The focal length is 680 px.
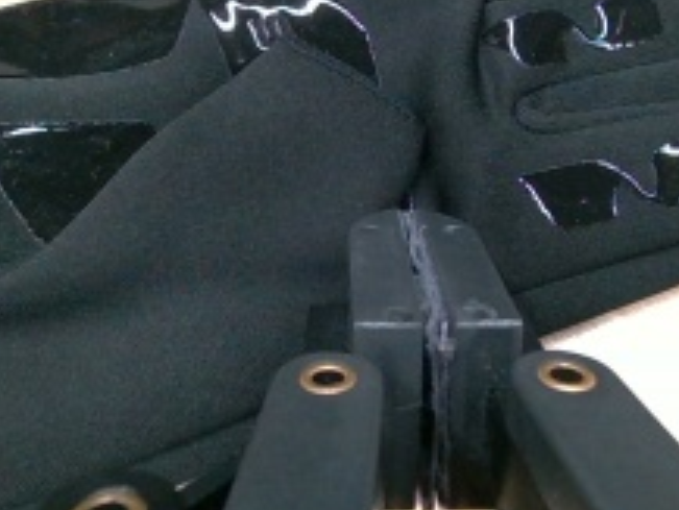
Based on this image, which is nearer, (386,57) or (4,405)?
(4,405)

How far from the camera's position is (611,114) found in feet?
0.423

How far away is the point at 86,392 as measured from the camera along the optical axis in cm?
10.3

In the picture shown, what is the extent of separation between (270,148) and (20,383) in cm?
5.6

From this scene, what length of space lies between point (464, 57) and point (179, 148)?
0.192 feet

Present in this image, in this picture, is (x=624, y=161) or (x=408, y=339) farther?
(x=624, y=161)

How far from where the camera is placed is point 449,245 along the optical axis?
91 mm

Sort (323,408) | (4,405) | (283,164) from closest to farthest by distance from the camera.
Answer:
(323,408) < (4,405) < (283,164)

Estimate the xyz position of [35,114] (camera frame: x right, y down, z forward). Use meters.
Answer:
(-0.059, -0.028, 0.132)

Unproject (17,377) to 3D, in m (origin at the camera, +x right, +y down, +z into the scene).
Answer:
(-0.049, 0.018, 0.104)

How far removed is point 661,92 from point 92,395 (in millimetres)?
117

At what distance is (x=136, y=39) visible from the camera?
0.468ft

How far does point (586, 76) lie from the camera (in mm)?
133

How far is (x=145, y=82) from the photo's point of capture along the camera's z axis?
13.6cm

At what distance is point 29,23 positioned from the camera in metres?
0.148

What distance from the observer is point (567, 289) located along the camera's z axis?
11.5 centimetres

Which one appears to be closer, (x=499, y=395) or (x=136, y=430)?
(x=499, y=395)

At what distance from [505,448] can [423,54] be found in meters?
0.088

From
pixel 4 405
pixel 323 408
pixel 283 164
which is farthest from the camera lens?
pixel 283 164

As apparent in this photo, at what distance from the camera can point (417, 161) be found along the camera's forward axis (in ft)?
0.423

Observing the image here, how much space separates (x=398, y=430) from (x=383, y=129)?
0.227 feet

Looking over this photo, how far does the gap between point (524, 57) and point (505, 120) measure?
17 mm

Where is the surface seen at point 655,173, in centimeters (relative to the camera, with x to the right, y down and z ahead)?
(5.5, -1.4, 11.8)
